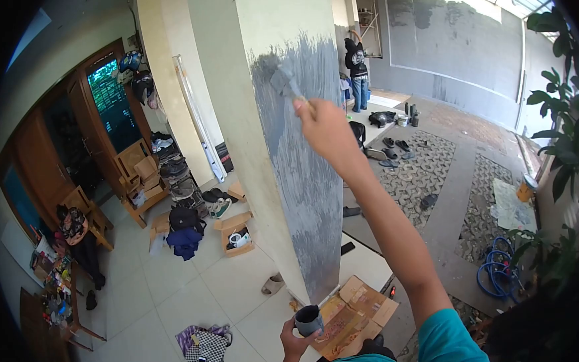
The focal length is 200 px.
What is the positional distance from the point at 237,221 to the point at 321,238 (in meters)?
1.285

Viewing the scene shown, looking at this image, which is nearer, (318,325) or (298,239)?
(318,325)

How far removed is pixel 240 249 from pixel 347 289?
950 millimetres

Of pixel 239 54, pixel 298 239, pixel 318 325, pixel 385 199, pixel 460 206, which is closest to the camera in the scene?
pixel 385 199

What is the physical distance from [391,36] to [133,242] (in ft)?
19.671

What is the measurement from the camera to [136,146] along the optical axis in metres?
1.997

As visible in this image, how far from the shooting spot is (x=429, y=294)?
0.669 feet

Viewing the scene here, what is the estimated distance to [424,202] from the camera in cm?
176.7

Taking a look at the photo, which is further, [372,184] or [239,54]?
[239,54]

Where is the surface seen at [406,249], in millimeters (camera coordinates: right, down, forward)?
(165, 96, 242)

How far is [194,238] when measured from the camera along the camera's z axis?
67.85 inches

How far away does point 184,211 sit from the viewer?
5.728ft

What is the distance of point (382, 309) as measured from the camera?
1079 millimetres

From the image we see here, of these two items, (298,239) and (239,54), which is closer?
(239,54)

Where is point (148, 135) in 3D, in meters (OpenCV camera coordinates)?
(-1.754, -0.569, 2.045)

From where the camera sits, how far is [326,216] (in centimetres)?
70.3

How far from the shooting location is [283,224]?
0.586 m

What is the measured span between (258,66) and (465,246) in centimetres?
214.6

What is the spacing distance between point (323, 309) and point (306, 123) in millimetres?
1280

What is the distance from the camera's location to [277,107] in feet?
1.276

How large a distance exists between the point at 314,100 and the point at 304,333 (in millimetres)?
562

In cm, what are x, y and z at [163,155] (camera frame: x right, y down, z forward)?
(-152.3, -32.0, 211.0)

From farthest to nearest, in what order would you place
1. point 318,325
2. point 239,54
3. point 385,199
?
1. point 318,325
2. point 239,54
3. point 385,199
